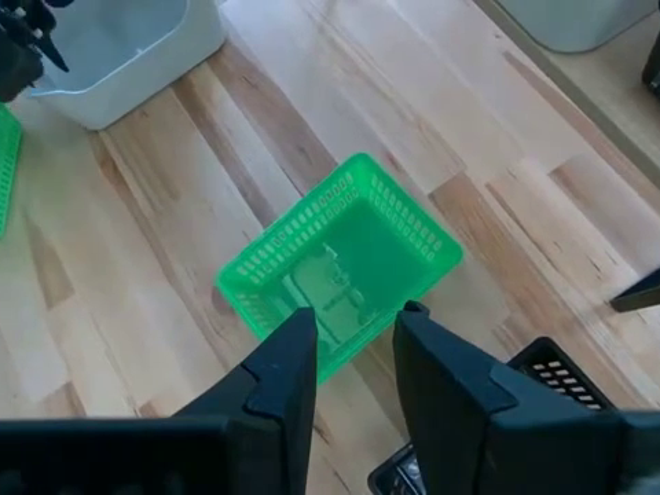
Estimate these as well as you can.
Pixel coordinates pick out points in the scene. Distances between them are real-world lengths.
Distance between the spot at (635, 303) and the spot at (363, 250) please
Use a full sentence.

Measured point to point, the spot at (635, 303) and the spot at (363, 250) are 0.201 meters apart.

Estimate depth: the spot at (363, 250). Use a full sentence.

The estimated depth of the spot at (363, 250) from the camera is 0.387 meters.

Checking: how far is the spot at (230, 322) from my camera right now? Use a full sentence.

Relative to the camera, the spot at (230, 322) sits at a depth of 0.388 meters.

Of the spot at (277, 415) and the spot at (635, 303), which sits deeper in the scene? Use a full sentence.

Between the spot at (277, 415) and the spot at (635, 303), the greater distance from the camera belongs to the spot at (635, 303).

